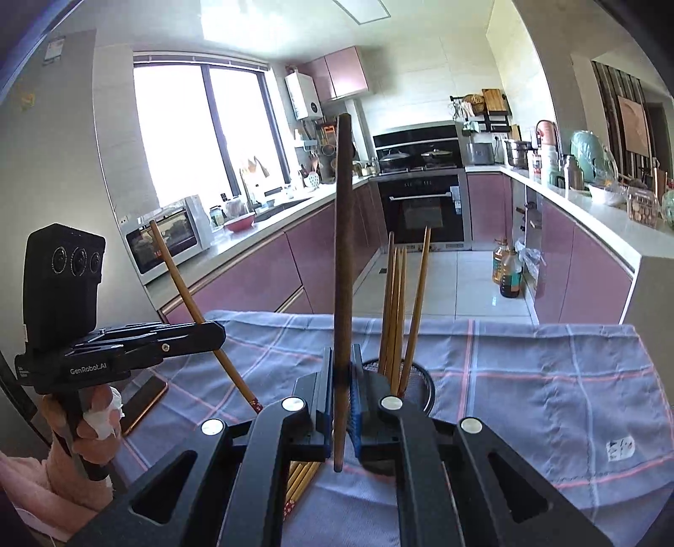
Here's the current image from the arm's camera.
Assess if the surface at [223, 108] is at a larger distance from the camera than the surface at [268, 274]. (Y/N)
Y

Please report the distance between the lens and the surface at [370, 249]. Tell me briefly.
The z-distance from the camera to the surface at [370, 249] is 2.39 metres.

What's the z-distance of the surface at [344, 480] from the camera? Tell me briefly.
From the lens, the surface at [344, 480] is about 0.22 metres away.

